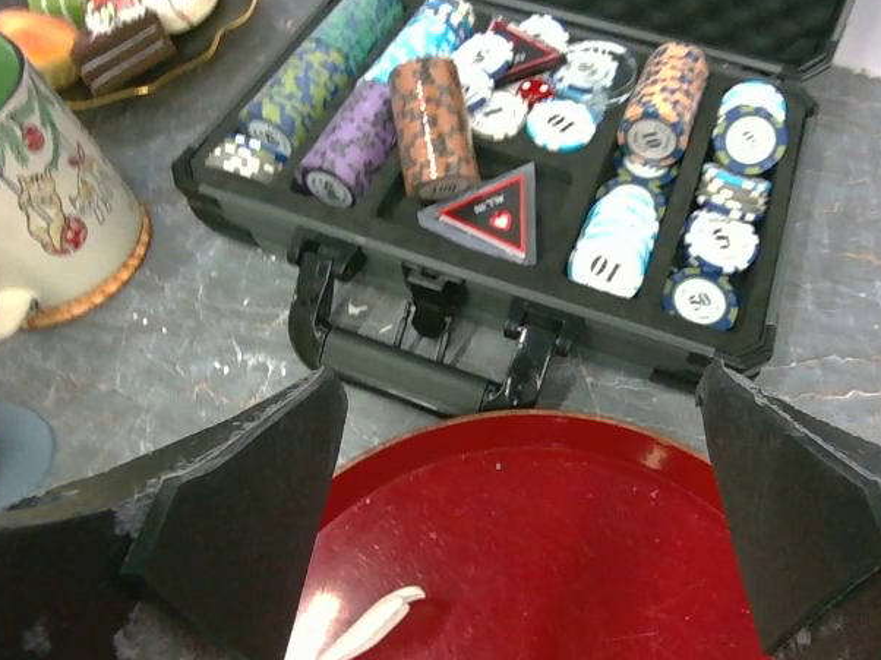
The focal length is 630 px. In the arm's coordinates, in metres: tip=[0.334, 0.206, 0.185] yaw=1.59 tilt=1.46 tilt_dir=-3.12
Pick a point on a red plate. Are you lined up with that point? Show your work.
Red plate: at (537, 512)
Where the gripper would land if lowered straight down: (514, 547)
Gap right in the image ≈ 0.011 m
Gap up in the image ≈ 0.016 m
Image right, in the arm's axes = (cos(yaw), sin(yaw)) = (cos(1.59), sin(1.59)) = (-0.019, 1.000)
Image up, in the arm's axes = (-sin(yaw), cos(yaw)) = (-1.000, -0.019)
Move = gap right × image right + gap up × image up = 0.011 × (-0.019, 1.000) + 0.016 × (-1.000, -0.019) = (-0.016, 0.011) m
Goal = tip + move = (0.334, 0.206) + (-0.016, 0.011) = (0.318, 0.217) m
Length of the move = √((-0.016)² + 0.011²) = 0.019 m
Lined up (within 0.02 m)? 0.019 < 0.02, so yes
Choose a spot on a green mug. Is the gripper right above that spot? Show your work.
Green mug: at (25, 207)
Where the gripper would land if lowered straight down: (514, 547)
Gap right in the image ≈ -0.237 m
Gap up in the image ≈ 0.137 m
Image right, in the arm's axes = (cos(yaw), sin(yaw)) = (cos(1.59), sin(1.59)) = (-0.019, 1.000)
Image up, in the arm's axes = (-sin(yaw), cos(yaw)) = (-1.000, -0.019)
Move = gap right × image right + gap up × image up = -0.237 × (-0.019, 1.000) + 0.137 × (-1.000, -0.019) = (-0.132, -0.240) m
Goal = tip + move = (0.334, 0.206) + (-0.132, -0.240) = (0.202, -0.034) m
Length of the move = √((-0.132)² + (-0.240)²) = 0.274 m
Lined up (within 0.02 m)? 0.274 ≥ 0.02, so no
